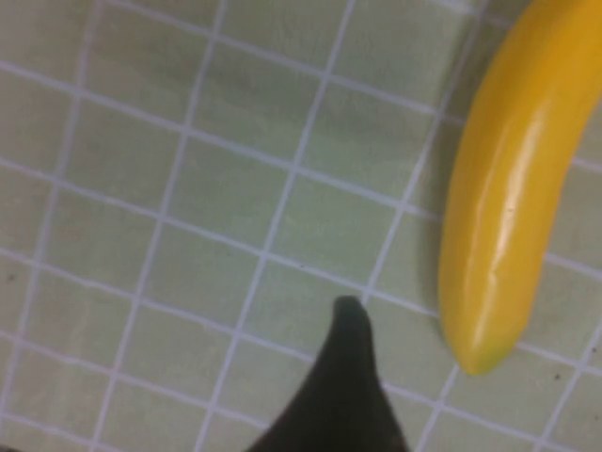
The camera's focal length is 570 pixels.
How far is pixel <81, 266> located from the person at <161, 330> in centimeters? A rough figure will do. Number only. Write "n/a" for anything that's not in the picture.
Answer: n/a
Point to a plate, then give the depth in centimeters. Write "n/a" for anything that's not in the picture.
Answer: n/a
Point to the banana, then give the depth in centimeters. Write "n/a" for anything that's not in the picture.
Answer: <513, 188>, 18 cm
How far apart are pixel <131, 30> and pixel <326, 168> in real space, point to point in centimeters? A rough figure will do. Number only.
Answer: 9
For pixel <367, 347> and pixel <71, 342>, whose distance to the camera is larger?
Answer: pixel <71, 342>
